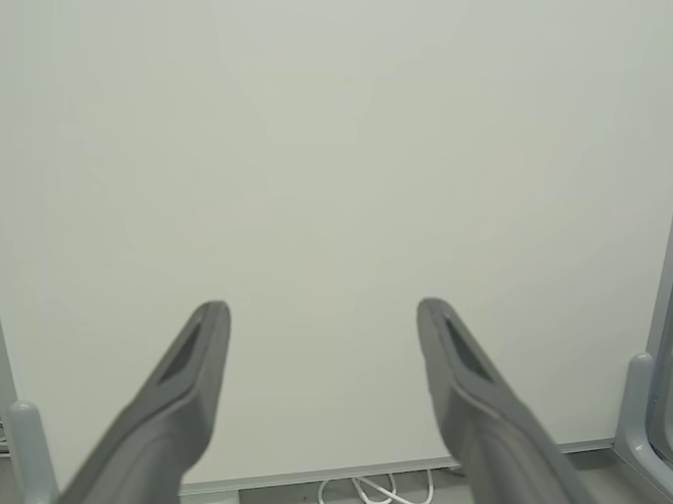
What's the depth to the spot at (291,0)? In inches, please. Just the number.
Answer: 23.7
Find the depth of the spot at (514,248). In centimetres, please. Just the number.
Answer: 72.4
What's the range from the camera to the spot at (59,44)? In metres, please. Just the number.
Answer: 0.586
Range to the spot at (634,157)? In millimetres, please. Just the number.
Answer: 710
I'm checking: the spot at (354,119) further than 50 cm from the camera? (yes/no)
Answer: Yes.
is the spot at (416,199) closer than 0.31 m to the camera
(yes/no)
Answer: No.
